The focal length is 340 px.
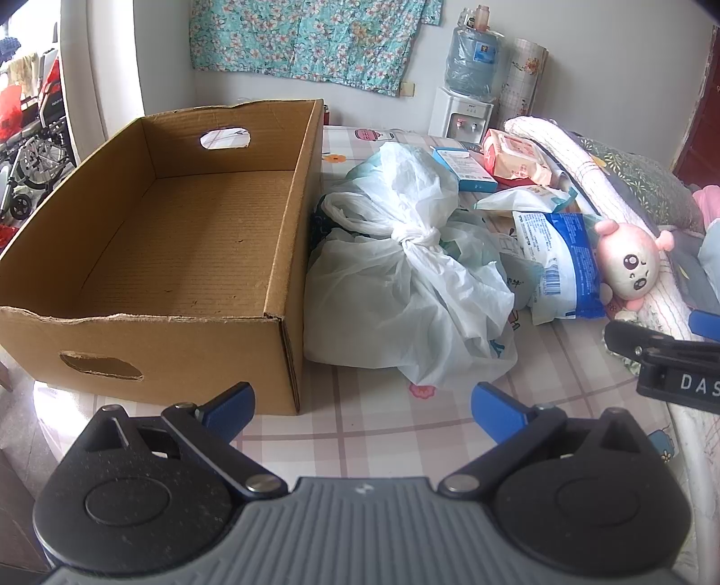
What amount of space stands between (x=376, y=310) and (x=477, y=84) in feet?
5.68

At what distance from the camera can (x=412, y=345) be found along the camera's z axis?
0.23 meters

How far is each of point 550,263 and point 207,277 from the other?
0.34 metres

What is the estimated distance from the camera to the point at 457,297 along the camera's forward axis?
0.22m

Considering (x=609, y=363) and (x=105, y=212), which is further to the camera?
(x=105, y=212)

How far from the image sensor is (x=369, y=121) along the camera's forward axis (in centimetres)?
175.7

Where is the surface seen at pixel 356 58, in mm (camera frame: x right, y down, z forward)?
(-62, -1347, 1439)

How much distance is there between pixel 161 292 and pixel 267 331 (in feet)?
0.75

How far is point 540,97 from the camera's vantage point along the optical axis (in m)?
1.56

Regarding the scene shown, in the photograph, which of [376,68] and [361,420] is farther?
[376,68]

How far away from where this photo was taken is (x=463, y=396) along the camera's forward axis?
0.25 meters

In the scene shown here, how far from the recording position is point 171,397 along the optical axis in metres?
0.20

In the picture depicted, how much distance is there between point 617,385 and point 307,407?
289 mm

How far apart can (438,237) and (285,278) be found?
119 mm

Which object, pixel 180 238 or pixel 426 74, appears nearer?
pixel 180 238

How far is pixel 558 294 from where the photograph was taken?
11.21 inches

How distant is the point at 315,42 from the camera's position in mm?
1347

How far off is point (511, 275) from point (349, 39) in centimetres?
175.4

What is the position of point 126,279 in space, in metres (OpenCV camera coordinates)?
(-0.268, -0.036, 0.306)

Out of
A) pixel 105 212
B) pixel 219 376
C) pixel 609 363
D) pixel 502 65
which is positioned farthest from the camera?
pixel 502 65

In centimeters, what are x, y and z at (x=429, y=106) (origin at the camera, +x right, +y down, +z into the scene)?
(35.6, -118.5, 167.8)

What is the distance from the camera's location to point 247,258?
338 mm

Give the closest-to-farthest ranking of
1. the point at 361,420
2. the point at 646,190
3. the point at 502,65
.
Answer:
the point at 361,420, the point at 646,190, the point at 502,65
